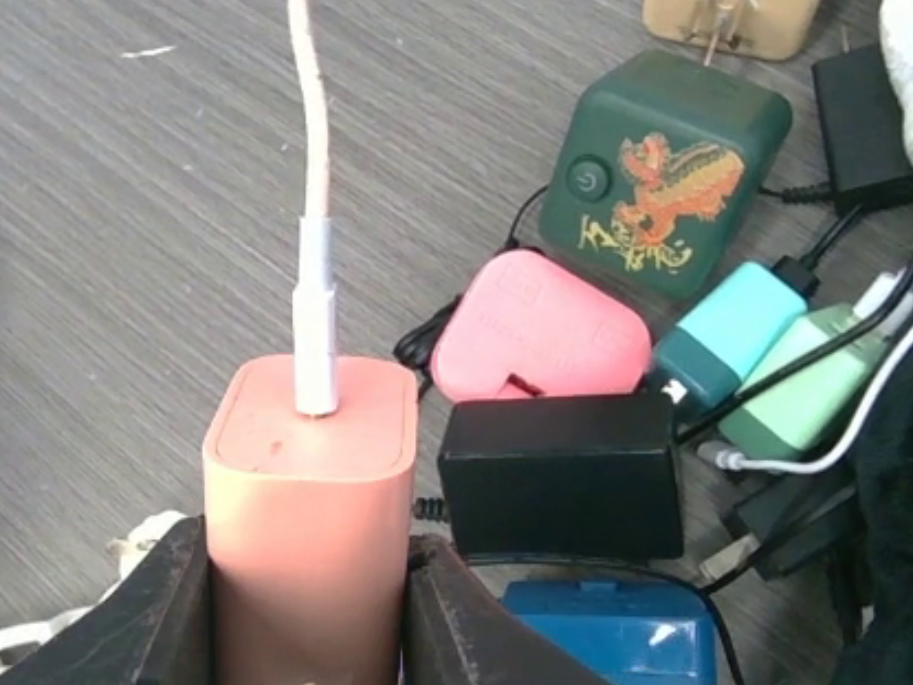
Question: Confirm or deny: the dark green block is wider than 10 centimeters.
Options: Yes | No
Answer: No

Question: How long is the black adapter @ column 555, row 465, measured along its longest visible side?
Options: 13.5 centimeters | 3.7 centimeters | 7.0 centimeters
Answer: 7.0 centimeters

Question: Could you estimate how far the blue power strip @ column 634, row 626 is from the camera?
Options: 25.7 centimeters | 40.6 centimeters | 10.3 centimeters | 16.3 centimeters
Answer: 25.7 centimeters

Question: Could you tell me the width of the black adapter @ column 555, row 465?
Options: 1.4 centimeters | 9.4 centimeters | 5.0 centimeters | 2.7 centimeters
Answer: 5.0 centimeters

